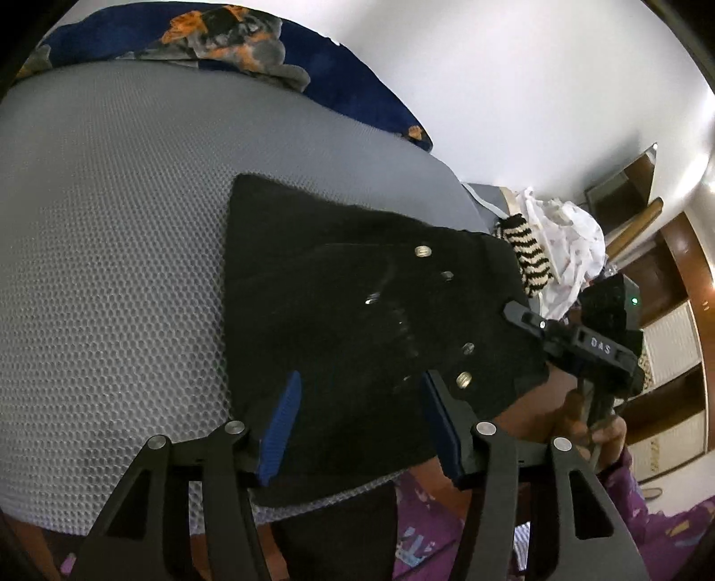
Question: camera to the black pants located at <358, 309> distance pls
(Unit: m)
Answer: about 0.196 m

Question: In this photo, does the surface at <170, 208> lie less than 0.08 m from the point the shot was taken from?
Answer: no

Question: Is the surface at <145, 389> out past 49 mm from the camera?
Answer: yes

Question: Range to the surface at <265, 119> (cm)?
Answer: about 29.5 cm

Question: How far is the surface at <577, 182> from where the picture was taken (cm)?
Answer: about 88.7 cm

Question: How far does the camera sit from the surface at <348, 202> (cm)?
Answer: about 31.0 cm

